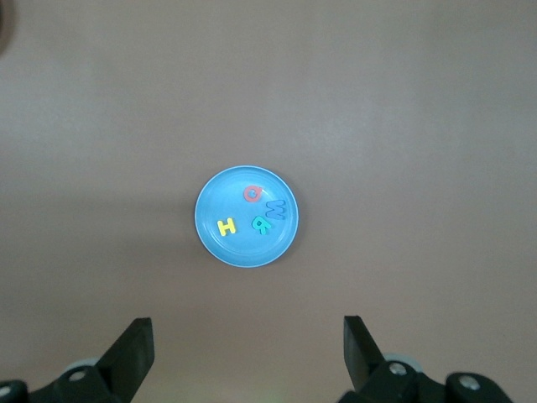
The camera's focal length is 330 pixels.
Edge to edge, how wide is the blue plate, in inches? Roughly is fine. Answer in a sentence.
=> For the blue plate, the width is 8 inches.
